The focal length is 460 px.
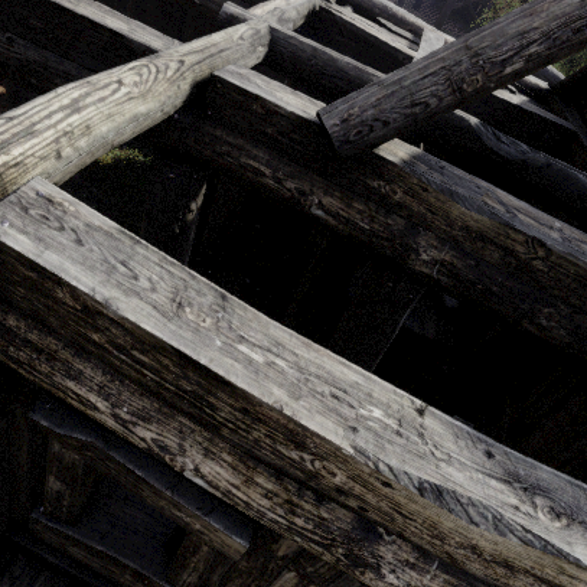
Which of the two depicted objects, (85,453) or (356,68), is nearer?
(85,453)

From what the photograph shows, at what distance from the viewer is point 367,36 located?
6659mm

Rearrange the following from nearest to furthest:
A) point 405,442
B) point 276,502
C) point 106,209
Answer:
point 405,442 → point 276,502 → point 106,209

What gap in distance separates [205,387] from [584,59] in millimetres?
16474

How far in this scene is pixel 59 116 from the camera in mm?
2251

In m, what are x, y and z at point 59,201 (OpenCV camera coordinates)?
(-1.03, -0.40, 1.94)

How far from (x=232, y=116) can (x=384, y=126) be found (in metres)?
1.25

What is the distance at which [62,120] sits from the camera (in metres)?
2.26

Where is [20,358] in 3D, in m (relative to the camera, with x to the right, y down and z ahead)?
(-1.24, 0.30, 2.01)

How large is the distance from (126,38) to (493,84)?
281 centimetres

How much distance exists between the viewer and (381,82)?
11.0ft

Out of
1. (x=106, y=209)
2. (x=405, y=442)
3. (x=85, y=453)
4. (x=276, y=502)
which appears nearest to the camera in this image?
(x=405, y=442)

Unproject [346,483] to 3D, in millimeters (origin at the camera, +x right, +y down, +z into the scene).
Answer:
(212, 782, 1937)

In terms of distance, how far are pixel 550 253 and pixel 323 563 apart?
2.83 m

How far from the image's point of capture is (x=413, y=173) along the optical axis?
11.9 feet

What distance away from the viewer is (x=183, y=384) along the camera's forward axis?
1.88m

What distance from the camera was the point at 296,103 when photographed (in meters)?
3.75

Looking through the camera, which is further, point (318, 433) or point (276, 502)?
point (276, 502)

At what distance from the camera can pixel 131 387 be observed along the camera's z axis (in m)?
2.01

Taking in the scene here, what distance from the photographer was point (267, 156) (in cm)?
387

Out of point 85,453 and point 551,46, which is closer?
point 85,453

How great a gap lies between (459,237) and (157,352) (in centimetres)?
284

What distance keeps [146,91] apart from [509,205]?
115 inches
